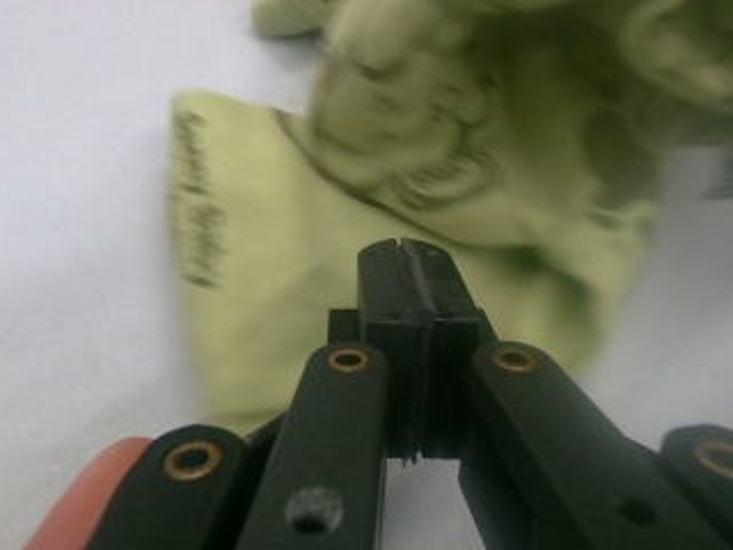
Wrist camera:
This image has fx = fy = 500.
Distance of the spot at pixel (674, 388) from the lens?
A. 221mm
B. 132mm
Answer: B. 132mm
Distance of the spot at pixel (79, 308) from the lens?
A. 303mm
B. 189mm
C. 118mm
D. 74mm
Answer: C. 118mm
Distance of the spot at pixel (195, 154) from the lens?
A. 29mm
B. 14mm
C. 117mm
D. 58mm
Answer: C. 117mm
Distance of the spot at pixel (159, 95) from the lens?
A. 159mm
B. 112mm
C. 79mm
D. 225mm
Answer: A. 159mm
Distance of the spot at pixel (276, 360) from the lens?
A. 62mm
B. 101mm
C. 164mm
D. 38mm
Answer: B. 101mm
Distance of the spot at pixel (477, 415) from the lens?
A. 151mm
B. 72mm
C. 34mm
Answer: B. 72mm
